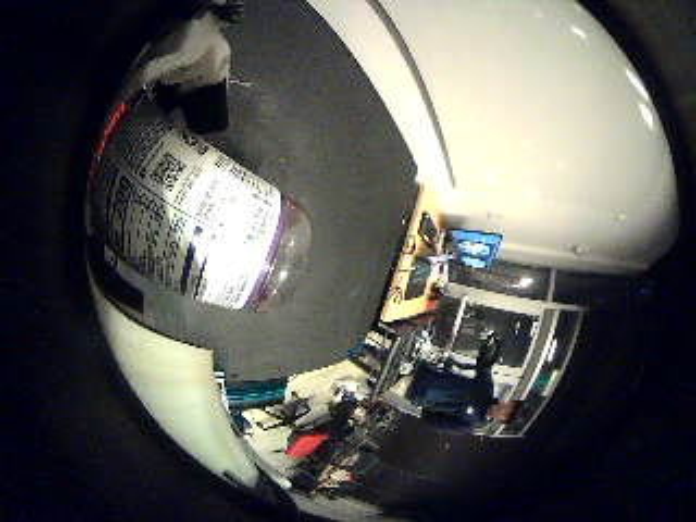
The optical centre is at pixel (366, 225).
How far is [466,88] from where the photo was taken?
0.38 metres

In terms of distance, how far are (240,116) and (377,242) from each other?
50.8 cm

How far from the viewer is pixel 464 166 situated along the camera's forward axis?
0.71m

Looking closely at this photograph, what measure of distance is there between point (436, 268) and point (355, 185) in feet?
3.54

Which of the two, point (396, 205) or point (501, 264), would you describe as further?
point (501, 264)

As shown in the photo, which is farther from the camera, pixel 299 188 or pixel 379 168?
pixel 379 168

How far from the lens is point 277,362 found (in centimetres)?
27.7

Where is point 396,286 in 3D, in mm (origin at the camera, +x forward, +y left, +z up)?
(726, -89, -283)

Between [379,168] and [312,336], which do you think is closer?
[312,336]

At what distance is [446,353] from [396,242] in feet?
5.46

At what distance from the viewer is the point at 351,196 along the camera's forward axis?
453 mm

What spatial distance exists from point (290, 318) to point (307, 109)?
0.47m

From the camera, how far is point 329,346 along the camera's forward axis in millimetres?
411

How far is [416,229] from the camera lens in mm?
833

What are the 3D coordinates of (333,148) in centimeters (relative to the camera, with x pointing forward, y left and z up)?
(38.7, 10.9, 18.7)

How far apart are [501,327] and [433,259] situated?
382.7 cm

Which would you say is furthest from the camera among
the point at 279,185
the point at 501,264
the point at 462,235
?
the point at 501,264

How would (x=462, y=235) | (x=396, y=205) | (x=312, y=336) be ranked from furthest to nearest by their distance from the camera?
(x=462, y=235) > (x=396, y=205) > (x=312, y=336)

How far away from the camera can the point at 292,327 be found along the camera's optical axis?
319mm

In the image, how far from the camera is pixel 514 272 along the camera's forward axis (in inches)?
68.01

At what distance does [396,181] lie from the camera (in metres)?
0.65

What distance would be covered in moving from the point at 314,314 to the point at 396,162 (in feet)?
1.96

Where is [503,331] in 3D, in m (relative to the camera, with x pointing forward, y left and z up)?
(2.727, -2.860, -2.455)
